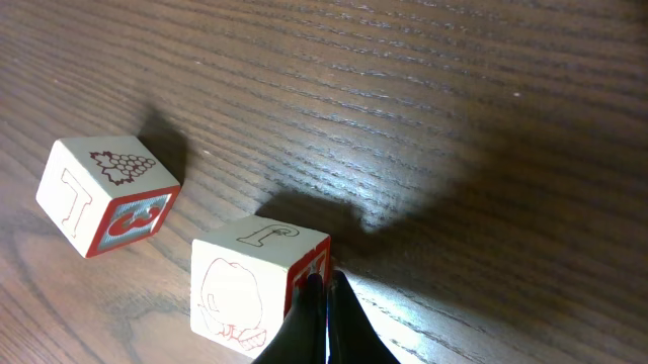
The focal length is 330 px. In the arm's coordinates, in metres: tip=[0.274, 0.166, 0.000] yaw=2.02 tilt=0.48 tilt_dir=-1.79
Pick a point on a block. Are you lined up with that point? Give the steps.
Block: pixel (108, 188)
Where the gripper would land: (337, 280)
Error right in the image ≈ -0.068 m
Error up in the image ≈ 0.029 m
Image right, in the arm's axes = (cos(yaw), sin(yaw)) = (cos(2.02), sin(2.02)) = (-0.434, 0.901)
Image up, in the arm's axes = (-sin(yaw), cos(yaw)) = (-0.901, -0.434)
Move = error right × image right + error up × image up = -0.068 × (-0.434, 0.901) + 0.029 × (-0.901, -0.434) = (0.003, -0.074) m
Goal = tip + move = (0.274, 0.166) + (0.003, -0.074) = (0.277, 0.092) m
Length of the move = √(0.003² + (-0.074)²) = 0.074 m
Lined up (within 0.02 m)? 0.074 ≥ 0.02, so no
